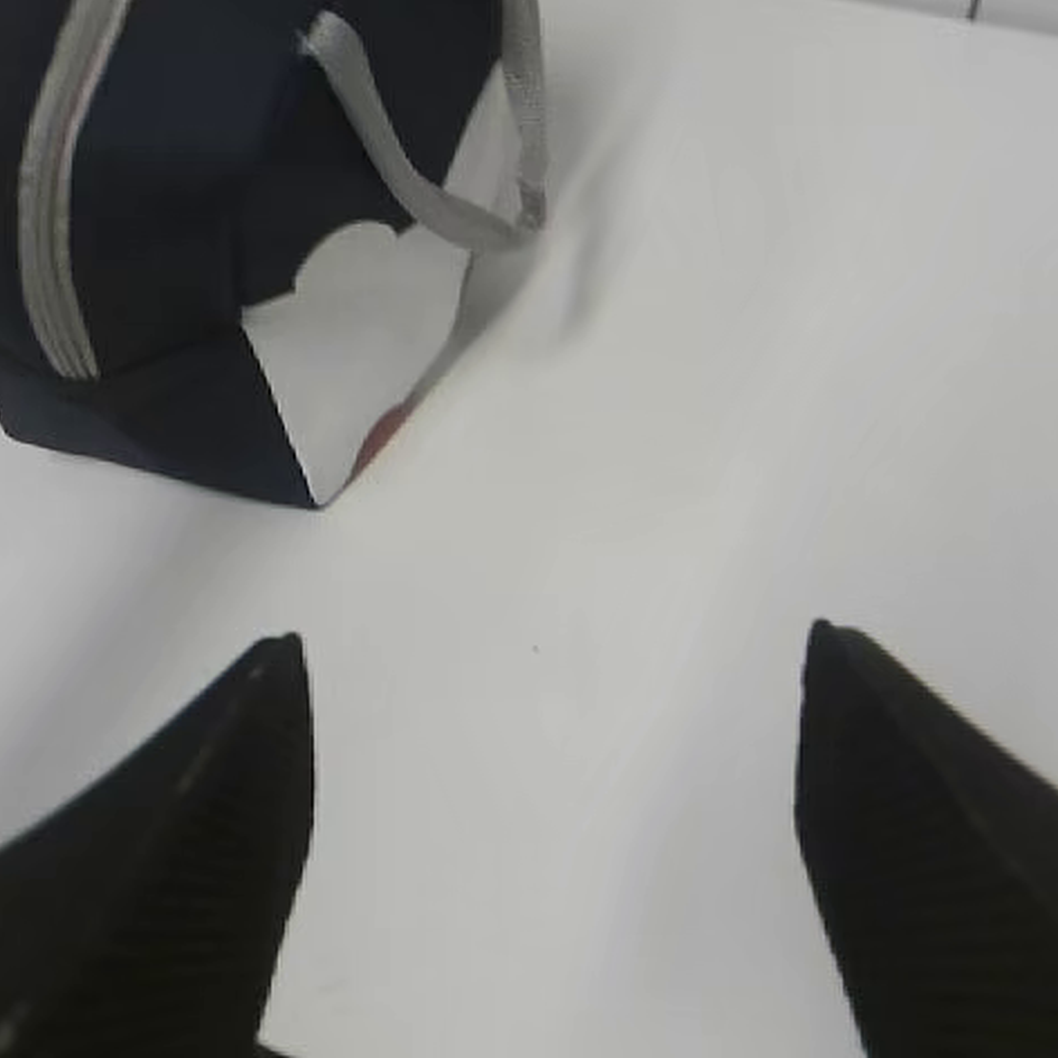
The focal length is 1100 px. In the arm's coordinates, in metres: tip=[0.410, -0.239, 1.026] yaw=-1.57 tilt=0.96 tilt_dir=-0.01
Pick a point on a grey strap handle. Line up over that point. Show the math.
Grey strap handle: pixel (382, 149)
Spot straight below the gripper: (526, 987)
Offset right in the picture ≈ -0.046 m
Offset up in the picture ≈ 0.222 m
Picture right, in the arm's axes = (cos(yaw), sin(yaw)) = (cos(-1.57), sin(-1.57)) = (0.001, -1.000)
Picture up, in the arm's axes = (-sin(yaw), cos(yaw)) = (1.000, 0.001)
Move = offset right × picture right + offset up × picture up = -0.046 × (0.001, -1.000) + 0.222 × (1.000, 0.001) = (0.222, 0.046) m
Goal = tip + move = (0.410, -0.239) + (0.222, 0.046) = (0.632, -0.193) m
Distance to move = √(0.222² + 0.046²) = 0.227 m
Lined up already (within 0.02 m)? 0.227 ≥ 0.02, so no
